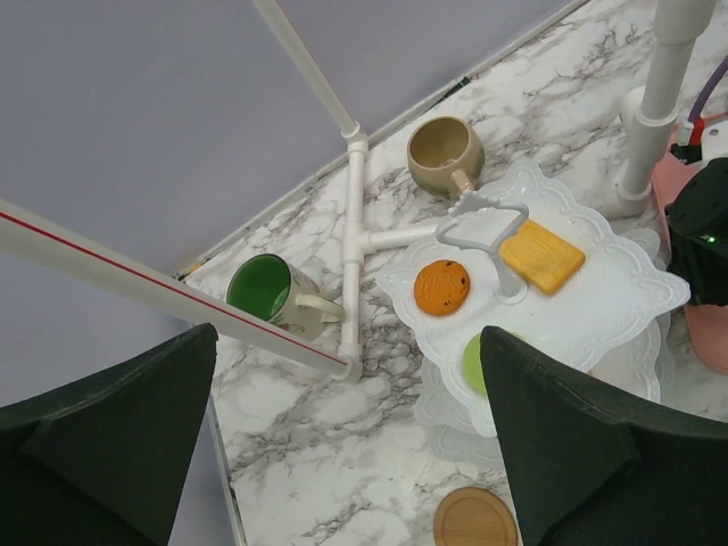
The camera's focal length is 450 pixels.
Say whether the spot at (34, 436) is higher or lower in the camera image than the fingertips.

lower

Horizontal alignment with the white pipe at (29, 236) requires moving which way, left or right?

left

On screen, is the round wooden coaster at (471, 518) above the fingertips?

nope

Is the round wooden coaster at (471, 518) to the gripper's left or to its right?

right

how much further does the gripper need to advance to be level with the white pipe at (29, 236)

~3.1 inches

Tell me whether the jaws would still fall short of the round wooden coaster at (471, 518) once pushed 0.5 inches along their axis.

yep

